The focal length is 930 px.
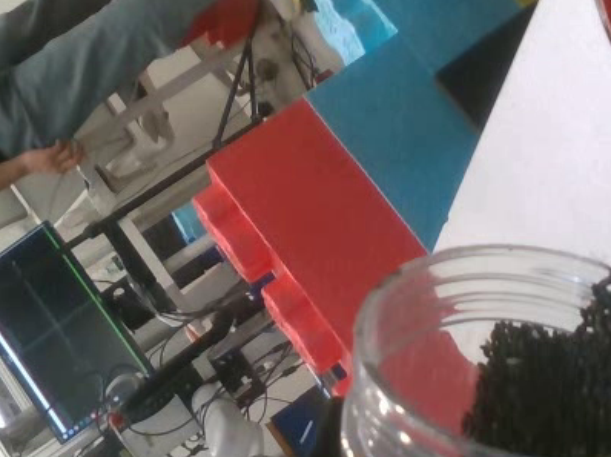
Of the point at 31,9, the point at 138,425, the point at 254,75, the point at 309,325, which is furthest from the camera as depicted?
the point at 254,75

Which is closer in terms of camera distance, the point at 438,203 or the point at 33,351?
the point at 438,203

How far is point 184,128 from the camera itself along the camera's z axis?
110.13 inches

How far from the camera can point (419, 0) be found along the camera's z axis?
1116mm

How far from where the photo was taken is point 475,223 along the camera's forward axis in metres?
0.577

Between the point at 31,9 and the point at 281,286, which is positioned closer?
the point at 281,286

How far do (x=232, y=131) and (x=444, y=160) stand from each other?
1736 mm

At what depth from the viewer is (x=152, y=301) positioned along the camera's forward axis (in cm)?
235.3

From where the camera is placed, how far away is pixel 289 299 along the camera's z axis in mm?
1039

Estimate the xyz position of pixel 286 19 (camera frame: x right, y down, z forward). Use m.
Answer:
(-0.047, -0.521, 2.350)

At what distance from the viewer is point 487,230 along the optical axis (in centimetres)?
56.7

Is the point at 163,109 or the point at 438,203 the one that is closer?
the point at 438,203

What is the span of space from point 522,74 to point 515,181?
0.083 meters

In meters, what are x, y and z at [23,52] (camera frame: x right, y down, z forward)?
(-0.627, -0.391, 2.122)

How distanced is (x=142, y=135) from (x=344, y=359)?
1828 mm

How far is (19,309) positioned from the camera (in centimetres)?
233.2

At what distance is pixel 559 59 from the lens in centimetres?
38.7

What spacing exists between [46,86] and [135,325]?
715 mm

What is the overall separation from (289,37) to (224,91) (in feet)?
1.562

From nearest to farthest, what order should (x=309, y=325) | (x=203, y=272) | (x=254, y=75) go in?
(x=309, y=325), (x=254, y=75), (x=203, y=272)

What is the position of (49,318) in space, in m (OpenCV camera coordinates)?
(-0.641, 0.226, 2.340)

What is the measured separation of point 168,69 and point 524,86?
2.513 meters

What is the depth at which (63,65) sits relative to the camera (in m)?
2.032
